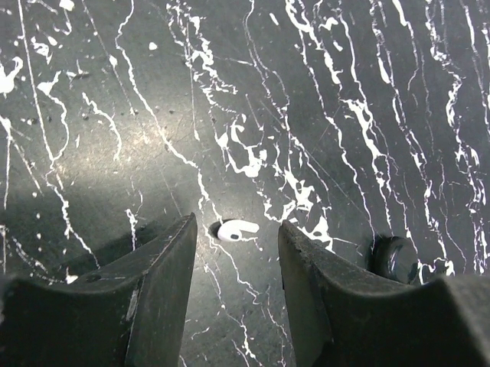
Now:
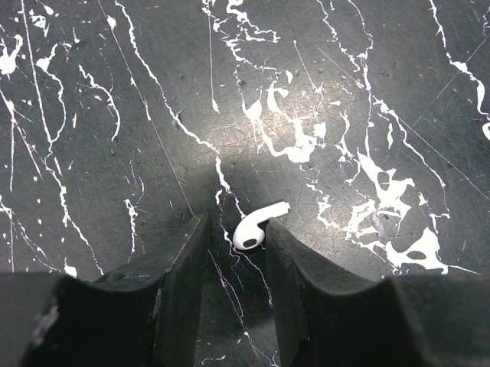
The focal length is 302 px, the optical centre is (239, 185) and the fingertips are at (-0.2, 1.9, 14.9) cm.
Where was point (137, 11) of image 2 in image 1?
[135, 56]
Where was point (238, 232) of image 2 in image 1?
[221, 230]
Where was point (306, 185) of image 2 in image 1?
[256, 192]
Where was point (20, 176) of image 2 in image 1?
[16, 192]
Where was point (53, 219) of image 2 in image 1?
[55, 232]
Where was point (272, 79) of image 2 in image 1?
[234, 119]
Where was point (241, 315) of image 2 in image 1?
[219, 292]
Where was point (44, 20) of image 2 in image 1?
[46, 48]
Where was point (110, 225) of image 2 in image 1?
[112, 233]
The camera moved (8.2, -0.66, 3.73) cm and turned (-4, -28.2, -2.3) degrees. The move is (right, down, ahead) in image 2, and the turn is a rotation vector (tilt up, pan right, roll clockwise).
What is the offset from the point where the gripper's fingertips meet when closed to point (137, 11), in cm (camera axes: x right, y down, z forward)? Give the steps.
Same point in image 1: (135, 56)
Lens distortion: small
With the camera's turn undone = (135, 56) rotated by (4, 28.2, 2.3) degrees = (293, 35)
Disparity in x = 293 - 137 = 156 px
Pixels from centre = 293 - 239 = 54 px
Depth = (focal length · move right - pixels from centre · move ahead) / disparity = (302 · 8.2 - 54 · 3.73) / 156 = (2476.4 - 201.42) / 156 = 2274.98 / 156 = 14.6 cm
Right of the camera ≈ -5.0 cm
Down from the camera ≈ -8.6 cm
Offset = (right, down, depth) - fingertips = (-5.0, -8.6, 14.6) - (-0.2, 1.9, 14.9) = (-4.8, -10.5, -0.3) cm
Between the fingers? no
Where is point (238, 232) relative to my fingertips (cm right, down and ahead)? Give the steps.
Same point in image 1: (221, 230)
Lens distortion: small
With the camera's turn undone = (221, 230) rotated by (4, 28.2, 2.3) degrees = (376, 214)
Disparity in x = 376 - 238 = 138 px
Pixels from centre = 376 - 239 = 137 px
Depth = (focal length · move right - pixels from centre · move ahead) / disparity = (302 · 8.2 - 137 · 3.73) / 138 = (2476.4 - 511.01) / 138 = 1965.39 / 138 = 14.2 cm
Right of the camera = (x - centre x) · depth / focal length = (238 - 239) · 14.2 / 302 = 0.0 cm
Down from the camera = (y - centre y) · depth / focal length = (232 - 185) · 14.2 / 302 = 2.2 cm
Offset = (right, down, depth) - fingertips = (0.0, 2.2, 14.2) - (-0.2, 1.9, 14.9) = (0.2, 0.3, -0.7) cm
Between the fingers? yes
